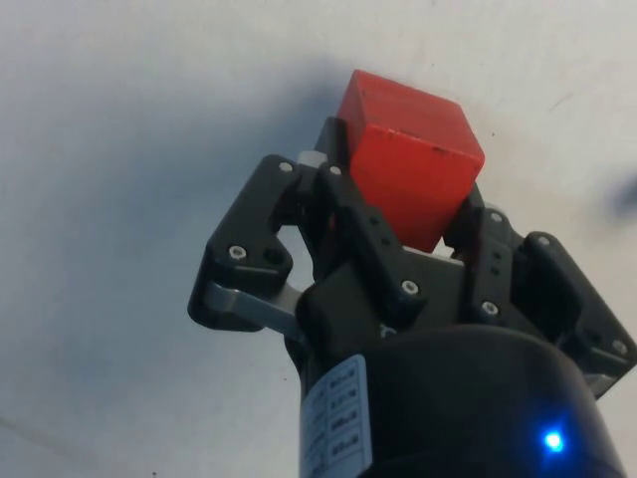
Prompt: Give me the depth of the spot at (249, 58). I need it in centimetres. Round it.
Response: 29 centimetres

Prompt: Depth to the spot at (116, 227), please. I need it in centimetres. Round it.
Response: 35 centimetres

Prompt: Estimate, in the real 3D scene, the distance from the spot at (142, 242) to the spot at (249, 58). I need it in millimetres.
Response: 127 millimetres

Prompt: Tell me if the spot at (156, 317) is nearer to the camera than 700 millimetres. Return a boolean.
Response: true

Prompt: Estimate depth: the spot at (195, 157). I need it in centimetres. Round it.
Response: 32 centimetres

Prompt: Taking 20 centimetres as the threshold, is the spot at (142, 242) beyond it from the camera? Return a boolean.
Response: true

